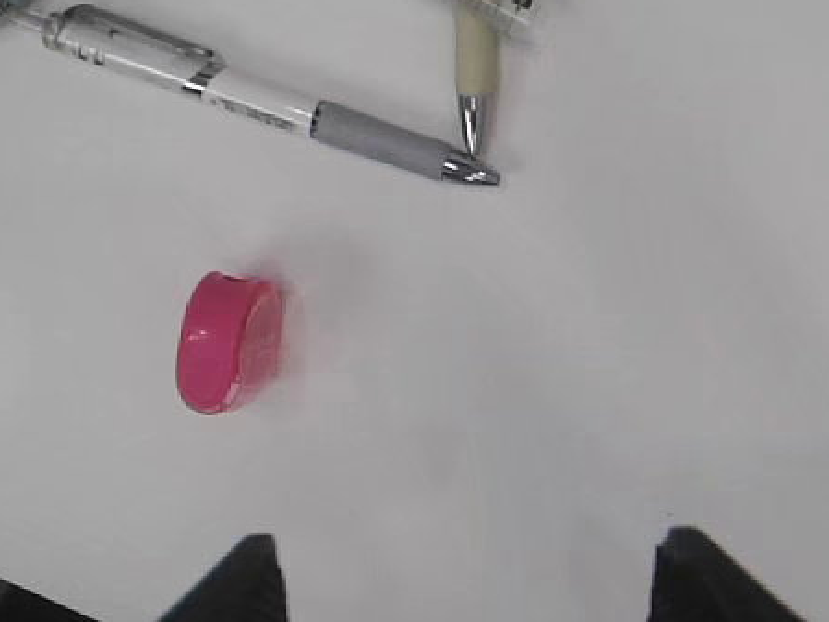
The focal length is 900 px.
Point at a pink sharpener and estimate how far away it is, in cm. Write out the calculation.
Position in the image: (231, 342)
Edges: (223, 412), (238, 277)
Size in pixels = √((238 − 223)² + (412 − 277)²) = 136 px
True size ≈ 4.0 cm
Depth = focal length × true size / size in pixels = 900 × 4.0 / 136 = 26.5 cm
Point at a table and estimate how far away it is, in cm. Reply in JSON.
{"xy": [456, 567], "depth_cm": 30.1}
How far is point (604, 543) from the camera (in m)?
0.292
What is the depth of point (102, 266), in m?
0.292
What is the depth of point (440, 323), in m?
0.283
